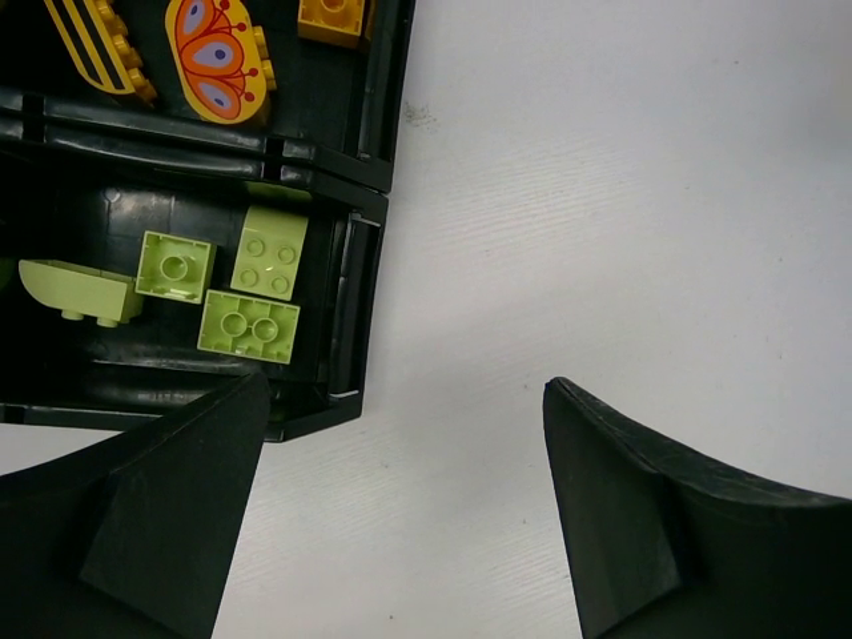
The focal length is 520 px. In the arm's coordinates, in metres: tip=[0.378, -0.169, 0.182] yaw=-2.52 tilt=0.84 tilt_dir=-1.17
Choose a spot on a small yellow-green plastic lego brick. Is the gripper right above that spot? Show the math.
Small yellow-green plastic lego brick: pixel (241, 325)
Where the gripper would land: (354, 344)
Offset right in the image: about -0.057 m
Offset up in the image: about 0.009 m
Image right, in the arm's axes = (cos(yaw), sin(yaw)) = (cos(-2.52), sin(-2.52)) = (-0.813, -0.582)
Image up, in the arm's axes = (-sin(yaw), cos(yaw)) = (0.582, -0.813)
Move = offset right * image right + offset up * image up = -0.057 * (-0.813, -0.582) + 0.009 * (0.582, -0.813) = (0.052, 0.026) m
Goal = tip + move = (0.378, -0.169) + (0.052, 0.026) = (0.430, -0.143) m
Distance to move = sqrt(0.052^2 + 0.026^2) = 0.058 m
Lined up (within 0.02 m)? 0.058 >= 0.02, so no
